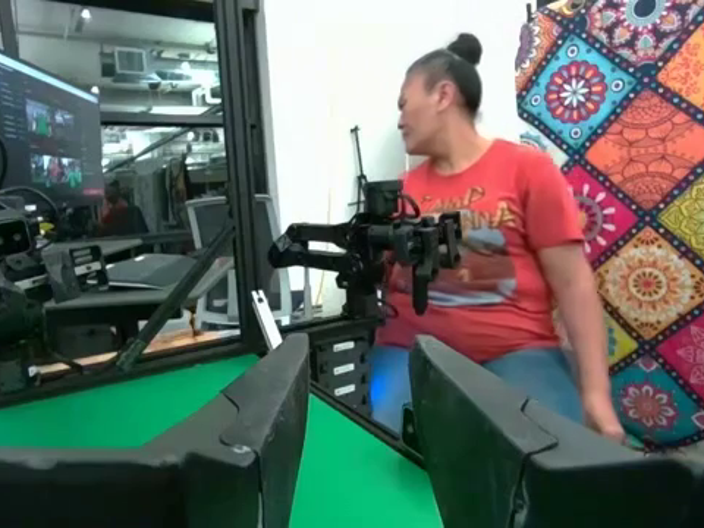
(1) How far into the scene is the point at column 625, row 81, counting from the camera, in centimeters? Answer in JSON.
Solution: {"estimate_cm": 168.5}
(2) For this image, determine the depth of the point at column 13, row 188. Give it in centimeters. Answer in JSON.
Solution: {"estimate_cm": 105.4}
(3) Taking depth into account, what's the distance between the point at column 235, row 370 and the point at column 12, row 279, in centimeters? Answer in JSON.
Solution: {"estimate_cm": 34.1}
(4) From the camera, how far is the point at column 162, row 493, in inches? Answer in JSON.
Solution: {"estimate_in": 1.3}
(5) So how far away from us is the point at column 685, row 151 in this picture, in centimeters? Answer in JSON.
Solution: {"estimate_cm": 159.7}
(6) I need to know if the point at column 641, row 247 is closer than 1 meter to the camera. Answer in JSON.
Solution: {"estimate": false}
